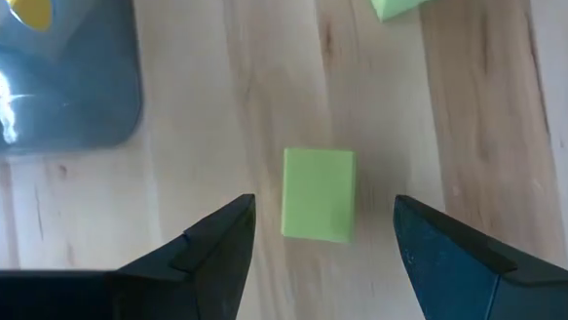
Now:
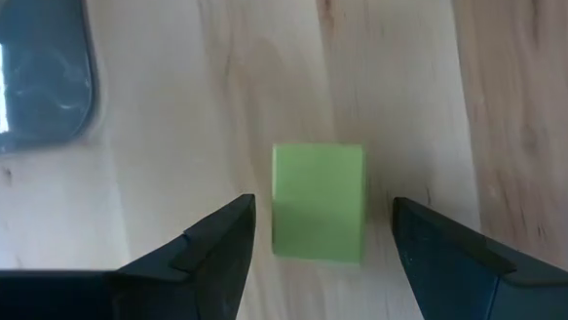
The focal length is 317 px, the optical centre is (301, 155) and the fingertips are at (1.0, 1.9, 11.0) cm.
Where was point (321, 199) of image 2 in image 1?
[320, 190]
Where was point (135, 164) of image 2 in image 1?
[170, 164]
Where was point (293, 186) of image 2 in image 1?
[300, 182]
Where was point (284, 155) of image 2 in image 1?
[293, 157]
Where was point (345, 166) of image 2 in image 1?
[339, 167]
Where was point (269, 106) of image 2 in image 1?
[280, 120]
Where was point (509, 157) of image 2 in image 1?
[467, 163]
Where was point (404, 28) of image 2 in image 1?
[387, 61]
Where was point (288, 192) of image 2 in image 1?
[296, 186]
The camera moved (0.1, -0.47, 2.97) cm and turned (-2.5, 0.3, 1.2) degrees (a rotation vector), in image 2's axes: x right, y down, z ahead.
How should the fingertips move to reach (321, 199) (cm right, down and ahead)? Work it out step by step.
Match in image 1: (320, 190)
Lens distortion: small
With the camera's turn undone = (320, 190) rotated by (2.5, -0.3, -1.2) degrees = (319, 176)
Disparity in y = 176 - 199 = -23 px
Pixels from centre = 176 - 155 = 21 px
Depth = (focal length * move down - pixels from centre * move ahead) / disparity = (317 * (-0.47) - 21 * 2.97) / (-23) = (-148.99 - 62.37) / (-23) = -211.36 / (-23) = 9.2 cm
Right of the camera = (x - centre x) * depth / focal length = (321 - 301) * 9.2 / 317 = 0.6 cm
Down from the camera = (y - centre y) * depth / focal length = (199 - 155) * 9.2 / 317 = 1.3 cm
Offset = (right, down, depth) - fingertips = (0.6, 1.3, 9.2) - (1.0, 1.9, 11.0) = (-0.4, -0.6, -1.8) cm
Would closing now pinch that exact spot? maybe
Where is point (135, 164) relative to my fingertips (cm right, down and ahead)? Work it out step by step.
Match in image 1: (170, 164)
Lens distortion: small
With the camera's turn undone = (170, 164) rotated by (2.5, -0.3, -1.2) degrees = (168, 153)
Disparity in x = 168 - 135 = 33 px
Pixels from centre = 168 - 301 = -133 px
Depth = (focal length * move right - pixels from centre * move ahead) / disparity = (317 * 0.1 - (-133) * 2.97) / 33 = (31.7 - (-395.01)) / 33 = 426.71 / 33 = 12.9 cm
Right of the camera = (x - centre x) * depth / focal length = (135 - 301) * 12.9 / 317 = -6.8 cm
Down from the camera = (y - centre y) * depth / focal length = (164 - 155) * 12.9 / 317 = 0.4 cm
Offset = (right, down, depth) - fingertips = (-6.8, 0.4, 12.9) - (1.0, 1.9, 11.0) = (-7.8, -1.5, 1.9) cm
Would closing now pinch that exact spot? no
